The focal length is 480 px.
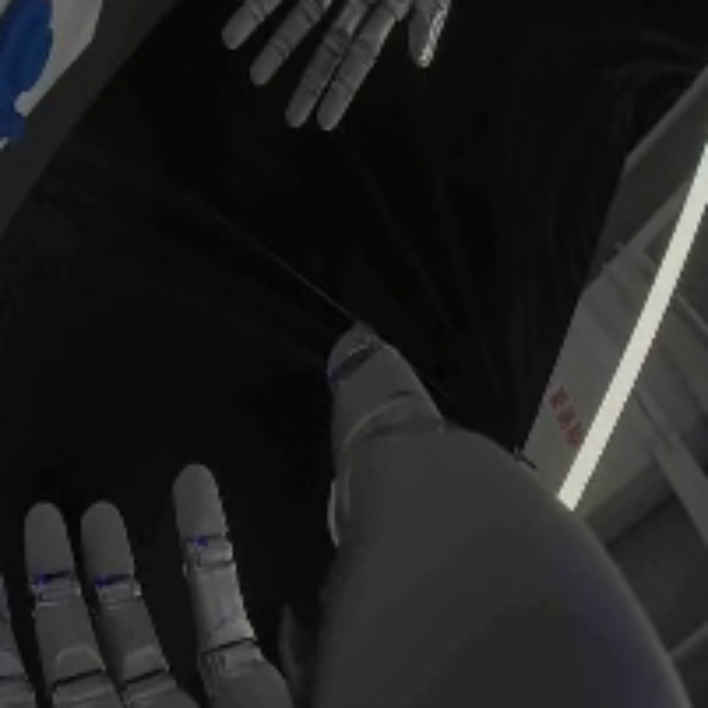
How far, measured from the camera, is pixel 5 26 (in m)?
0.197

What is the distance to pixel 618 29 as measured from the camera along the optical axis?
1.055 metres

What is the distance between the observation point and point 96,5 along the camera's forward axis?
0.332m

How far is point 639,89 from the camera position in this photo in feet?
4.006

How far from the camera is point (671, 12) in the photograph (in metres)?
1.032
